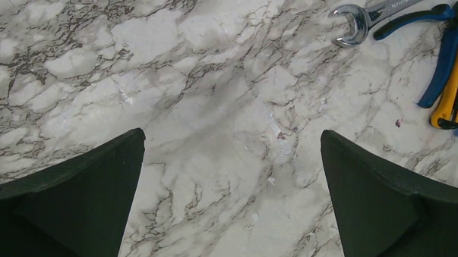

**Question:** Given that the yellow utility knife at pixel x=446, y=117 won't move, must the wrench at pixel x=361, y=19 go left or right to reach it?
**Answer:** right

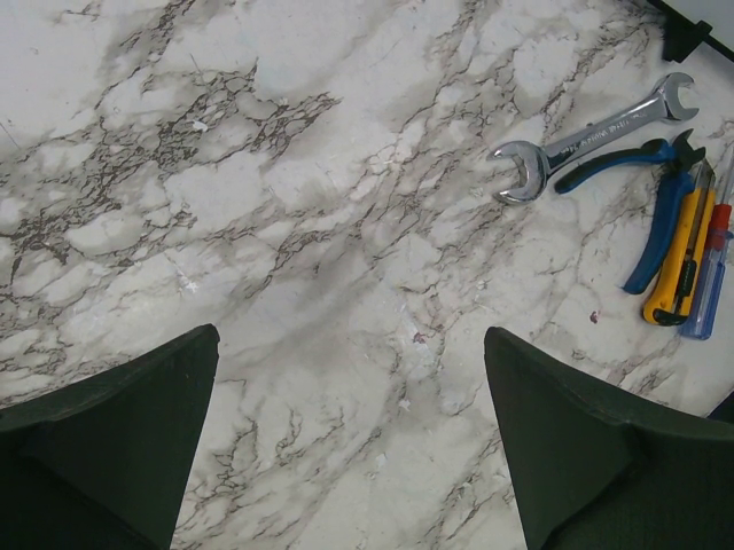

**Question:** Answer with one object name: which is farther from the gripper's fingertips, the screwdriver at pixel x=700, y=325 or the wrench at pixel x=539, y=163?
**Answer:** screwdriver

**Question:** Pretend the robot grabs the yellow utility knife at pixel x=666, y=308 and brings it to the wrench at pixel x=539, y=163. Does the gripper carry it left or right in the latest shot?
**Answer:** left

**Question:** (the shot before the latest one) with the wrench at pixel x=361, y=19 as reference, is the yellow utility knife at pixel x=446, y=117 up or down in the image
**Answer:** down

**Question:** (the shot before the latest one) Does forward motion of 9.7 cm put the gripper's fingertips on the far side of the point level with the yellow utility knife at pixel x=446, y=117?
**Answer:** no

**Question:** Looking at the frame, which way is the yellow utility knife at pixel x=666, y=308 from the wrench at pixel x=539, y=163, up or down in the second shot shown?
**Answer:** down

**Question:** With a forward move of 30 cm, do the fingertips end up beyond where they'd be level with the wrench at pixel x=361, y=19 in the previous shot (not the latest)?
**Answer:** yes

